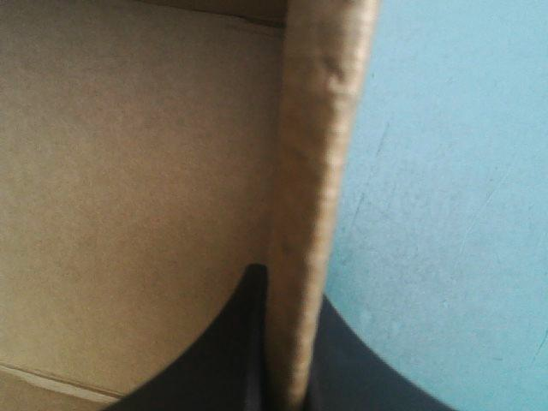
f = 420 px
How far is the surface at (491, 384) from where the picture was taken (cm)?

28.0 centimeters

What's the z-distance of the surface at (389, 196) from the camera (cm)?

29.8 centimeters

Order the surface at (368, 337) and the surface at (236, 370) by distance to the camera: which is closest?

the surface at (236, 370)

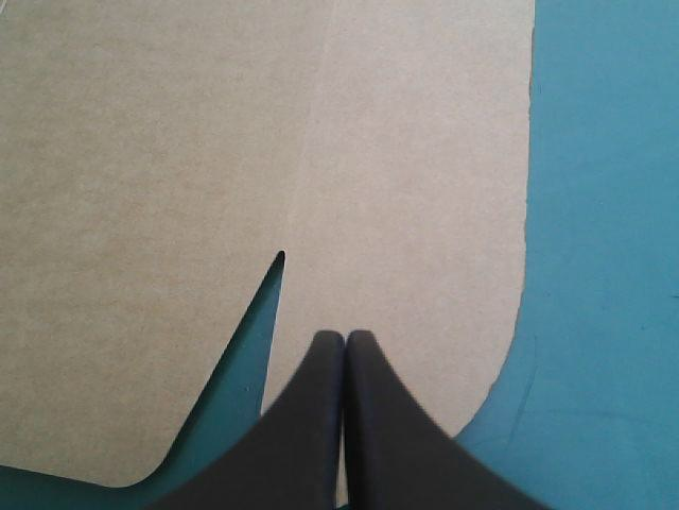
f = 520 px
How far is the surface at (654, 156) from where the picture was taken (cm)?

22.2 centimeters

What's the z-distance of the surface at (676, 116) from the camera (cm)?

22.8 centimeters

Order the surface at (358, 376) and the surface at (672, 426) by distance to the camera: which is closest?

the surface at (358, 376)

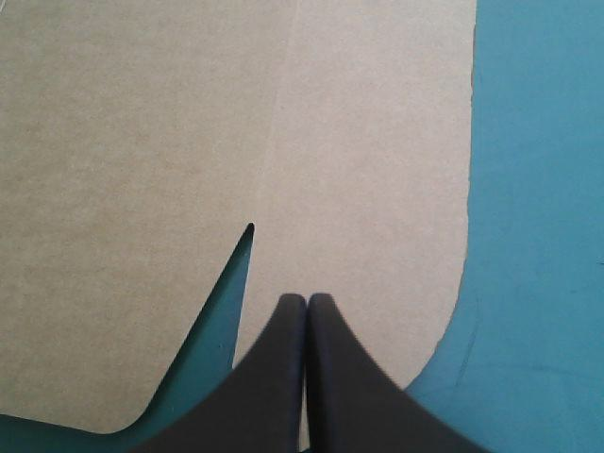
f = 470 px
How far is the surface at (565, 305) from where the picture was taken (cm)?

19.5 centimeters

What's the z-distance of the surface at (497, 380) from the camera (cm)?

18.5 centimeters

Order the surface at (385, 302) and the surface at (325, 412) by distance to the camera: which is closest?

the surface at (325, 412)

